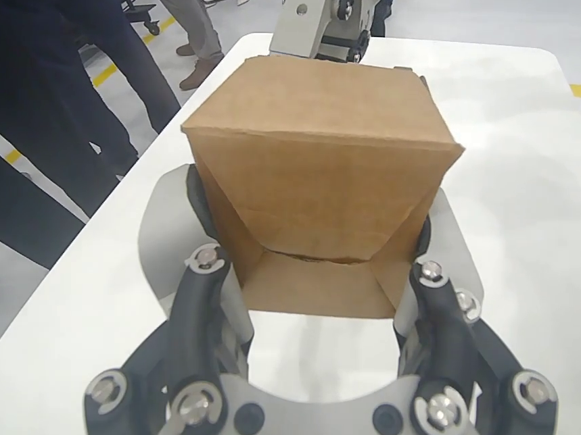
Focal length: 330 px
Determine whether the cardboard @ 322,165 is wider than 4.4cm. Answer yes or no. Yes
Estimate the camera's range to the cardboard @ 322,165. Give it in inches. 3.5in or so.
